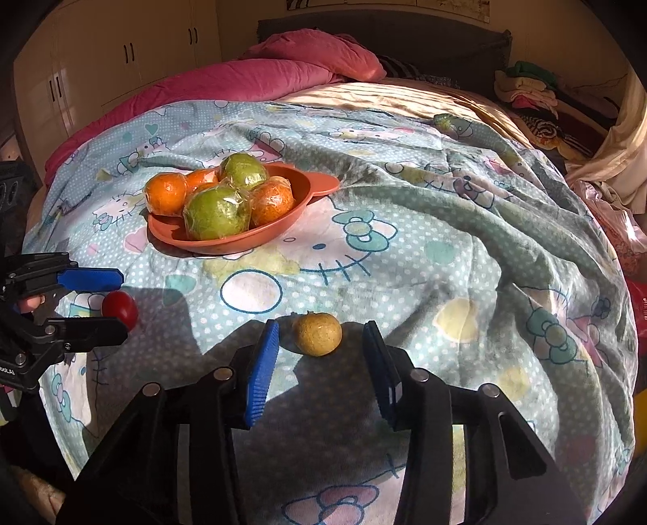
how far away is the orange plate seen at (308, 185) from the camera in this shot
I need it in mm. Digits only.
185

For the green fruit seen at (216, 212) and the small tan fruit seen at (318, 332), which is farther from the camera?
green fruit

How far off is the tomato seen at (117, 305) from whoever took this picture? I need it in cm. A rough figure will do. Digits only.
12

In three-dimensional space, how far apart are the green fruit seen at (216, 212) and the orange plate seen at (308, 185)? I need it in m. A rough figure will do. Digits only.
0.08

